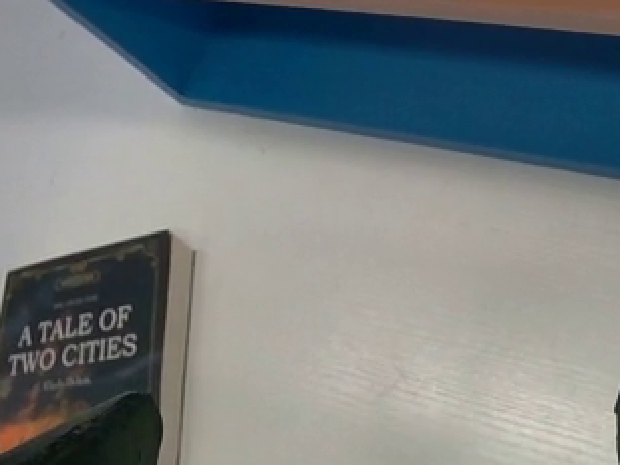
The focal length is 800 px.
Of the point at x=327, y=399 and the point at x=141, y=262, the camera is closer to the point at x=327, y=399.
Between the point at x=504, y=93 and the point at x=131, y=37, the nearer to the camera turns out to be the point at x=504, y=93.
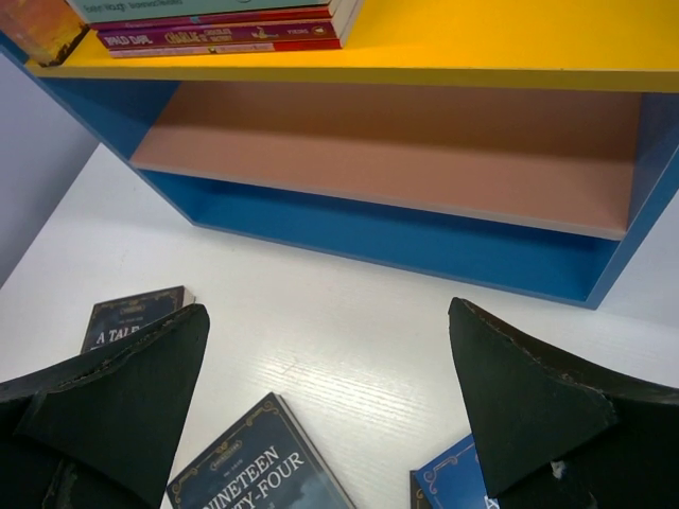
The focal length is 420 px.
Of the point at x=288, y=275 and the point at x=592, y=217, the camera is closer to the point at x=592, y=217.
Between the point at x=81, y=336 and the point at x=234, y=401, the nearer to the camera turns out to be the point at x=234, y=401.
